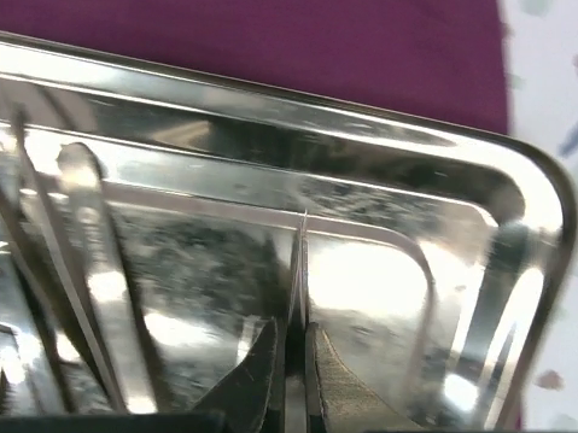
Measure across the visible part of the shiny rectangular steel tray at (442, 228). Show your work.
Physical size ≈ 10.6 cm
Opposite edges: (183, 405), (249, 84)
Size in pixels = sqrt((249 - 183)^2 + (405 - 84)^2) = 328 px
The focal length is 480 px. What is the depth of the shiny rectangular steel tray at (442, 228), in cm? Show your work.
Distance = focal length * physical size / size in pixels = 480 * 10.6 / 328 = 15.5 cm
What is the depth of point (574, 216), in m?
0.155
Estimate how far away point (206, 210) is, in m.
0.143
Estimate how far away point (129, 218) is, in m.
0.141
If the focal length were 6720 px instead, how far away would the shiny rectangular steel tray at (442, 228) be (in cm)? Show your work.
Distance = focal length * physical size / size in pixels = 6720 * 10.6 / 328 = 217.2 cm
